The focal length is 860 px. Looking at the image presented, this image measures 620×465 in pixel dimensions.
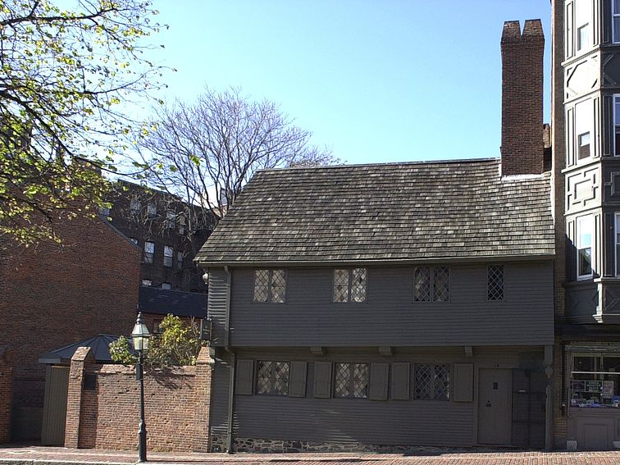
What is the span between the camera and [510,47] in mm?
22949

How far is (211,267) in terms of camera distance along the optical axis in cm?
2313

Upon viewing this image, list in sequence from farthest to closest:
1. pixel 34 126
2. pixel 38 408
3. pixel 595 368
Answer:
pixel 38 408, pixel 595 368, pixel 34 126

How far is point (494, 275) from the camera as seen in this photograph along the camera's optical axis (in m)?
21.0

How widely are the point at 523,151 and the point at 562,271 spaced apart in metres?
3.64

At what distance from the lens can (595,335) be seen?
1964cm

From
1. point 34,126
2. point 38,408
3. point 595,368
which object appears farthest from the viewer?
point 38,408

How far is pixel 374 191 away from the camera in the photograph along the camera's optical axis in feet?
77.9

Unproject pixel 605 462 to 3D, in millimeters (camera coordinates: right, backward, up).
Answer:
(5873, -17102, -4578)

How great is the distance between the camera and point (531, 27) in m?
22.9

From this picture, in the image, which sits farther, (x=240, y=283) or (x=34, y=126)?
(x=240, y=283)

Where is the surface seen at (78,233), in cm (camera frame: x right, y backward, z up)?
(-877, -3272, -3)

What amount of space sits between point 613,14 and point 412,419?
10871 millimetres

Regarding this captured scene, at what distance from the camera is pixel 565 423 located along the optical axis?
796 inches

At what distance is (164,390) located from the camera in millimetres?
23402

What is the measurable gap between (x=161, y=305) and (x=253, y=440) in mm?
16551

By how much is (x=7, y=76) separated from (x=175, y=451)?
1197 cm

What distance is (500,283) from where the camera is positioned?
20923 mm

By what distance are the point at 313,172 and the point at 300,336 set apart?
207 inches

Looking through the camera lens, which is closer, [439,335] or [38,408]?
[439,335]

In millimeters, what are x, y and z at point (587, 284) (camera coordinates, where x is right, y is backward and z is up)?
(6409, -19880, -1193)

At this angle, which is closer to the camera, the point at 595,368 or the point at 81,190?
the point at 81,190

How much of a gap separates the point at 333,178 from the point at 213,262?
4.36 metres
